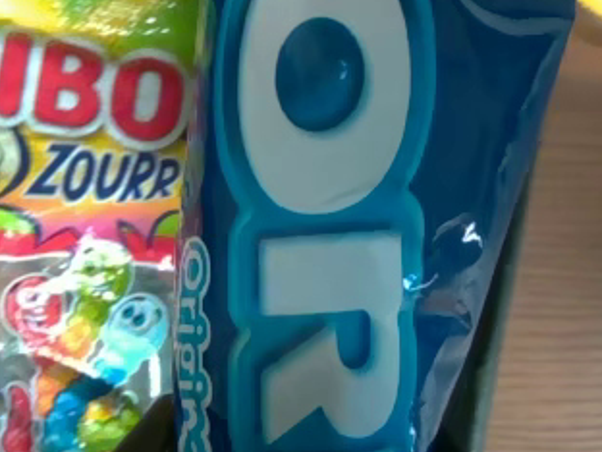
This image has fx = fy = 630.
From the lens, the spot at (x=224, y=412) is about 6.8 centimetres away.
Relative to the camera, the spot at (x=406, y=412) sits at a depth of 6.7 centimetres.
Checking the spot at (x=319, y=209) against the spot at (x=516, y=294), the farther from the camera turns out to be the spot at (x=516, y=294).
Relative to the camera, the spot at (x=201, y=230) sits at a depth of 7.0 centimetres.
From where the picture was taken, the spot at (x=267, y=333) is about 6.6 centimetres away.
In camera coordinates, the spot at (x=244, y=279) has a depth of 6.7 centimetres.
